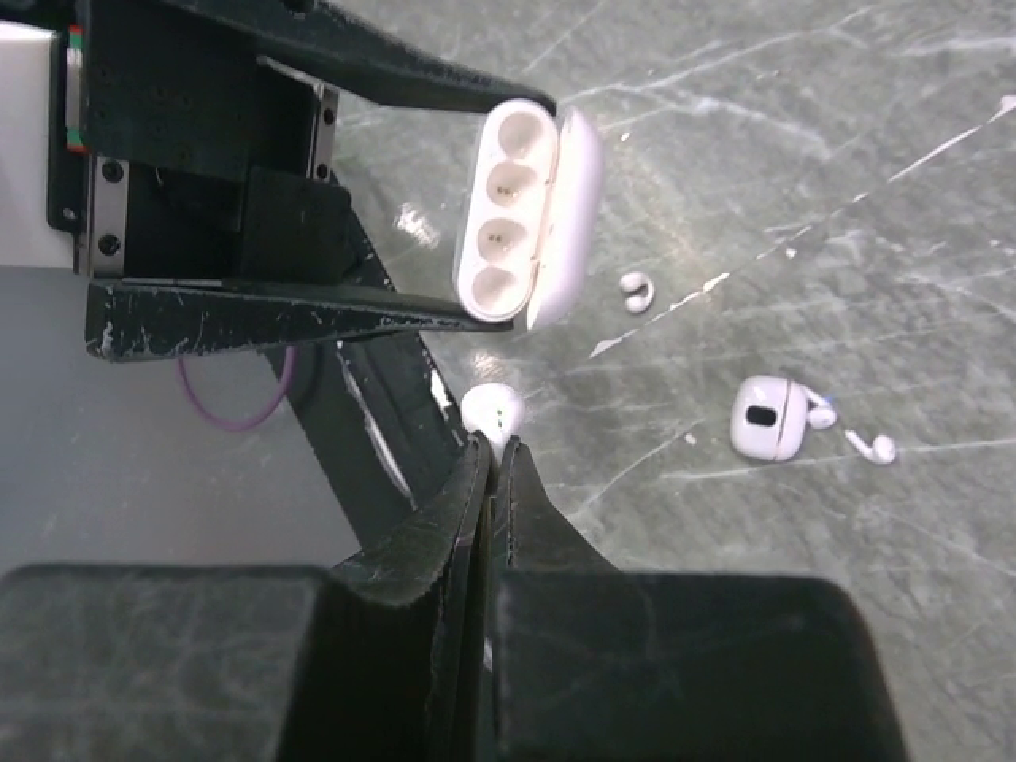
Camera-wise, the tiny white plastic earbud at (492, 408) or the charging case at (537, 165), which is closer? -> I'd say the tiny white plastic earbud.
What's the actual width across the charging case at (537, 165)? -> 3.9 cm, roughly.
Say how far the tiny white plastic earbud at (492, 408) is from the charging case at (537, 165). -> It's about 8.5 cm.
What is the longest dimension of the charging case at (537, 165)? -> 6.2 cm.
